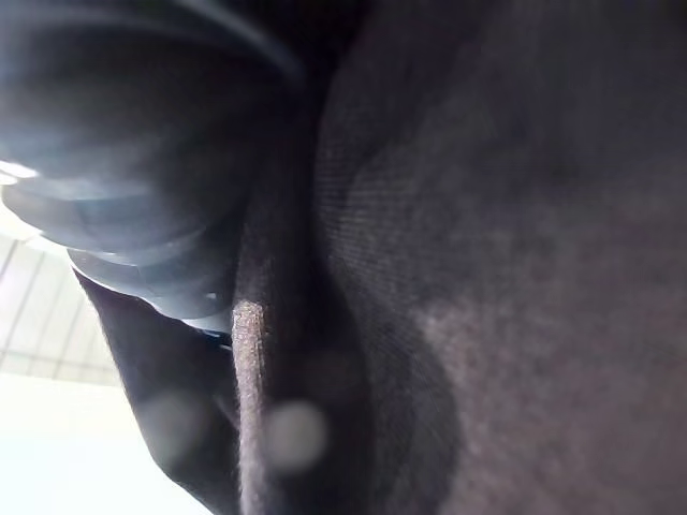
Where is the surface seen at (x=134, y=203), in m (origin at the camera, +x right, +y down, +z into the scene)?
(-0.032, -0.011, 0.053)

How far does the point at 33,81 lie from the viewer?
0.126 ft

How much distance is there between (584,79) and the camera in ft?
0.153

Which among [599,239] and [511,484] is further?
[511,484]

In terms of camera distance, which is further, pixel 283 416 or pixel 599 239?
pixel 283 416

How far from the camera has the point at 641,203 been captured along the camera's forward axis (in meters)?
0.028

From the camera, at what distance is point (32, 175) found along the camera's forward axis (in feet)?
0.154

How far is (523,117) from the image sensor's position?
1.41 inches

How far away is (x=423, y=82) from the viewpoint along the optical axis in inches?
1.59

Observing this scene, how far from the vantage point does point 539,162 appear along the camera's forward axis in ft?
0.110

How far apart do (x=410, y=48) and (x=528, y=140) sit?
0.019 m

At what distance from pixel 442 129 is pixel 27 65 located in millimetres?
51

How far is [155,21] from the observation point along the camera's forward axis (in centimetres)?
4.2

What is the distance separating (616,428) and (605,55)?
0.051 meters

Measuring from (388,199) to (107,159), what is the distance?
4.0 cm

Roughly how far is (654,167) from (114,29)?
59 mm

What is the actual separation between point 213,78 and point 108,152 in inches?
0.70

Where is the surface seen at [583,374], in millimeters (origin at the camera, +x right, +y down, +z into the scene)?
(35, 14, 45)

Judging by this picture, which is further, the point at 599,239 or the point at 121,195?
the point at 121,195

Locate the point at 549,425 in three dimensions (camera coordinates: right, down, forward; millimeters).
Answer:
(31, 22, 47)

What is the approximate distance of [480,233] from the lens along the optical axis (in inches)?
1.46
